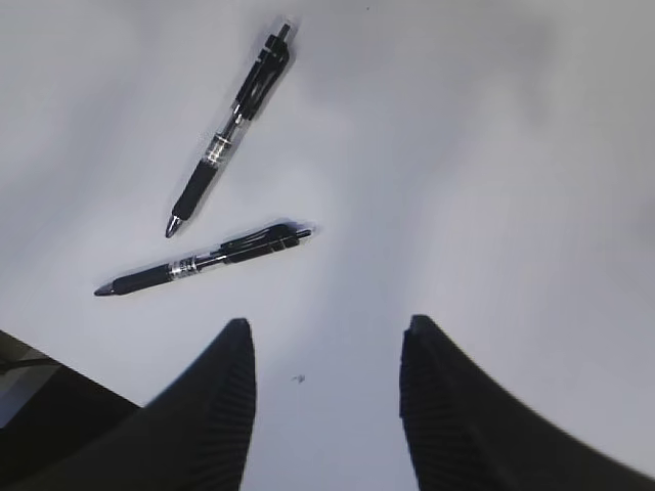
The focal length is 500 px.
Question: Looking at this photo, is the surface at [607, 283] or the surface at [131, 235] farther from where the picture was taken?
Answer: surface at [131, 235]

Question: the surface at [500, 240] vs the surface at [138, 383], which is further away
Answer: surface at [138, 383]

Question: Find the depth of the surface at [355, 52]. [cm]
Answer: 29.0

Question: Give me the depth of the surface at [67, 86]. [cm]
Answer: 32.2

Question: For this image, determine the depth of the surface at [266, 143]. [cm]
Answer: 30.6

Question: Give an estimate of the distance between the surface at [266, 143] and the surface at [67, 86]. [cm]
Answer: 13.5

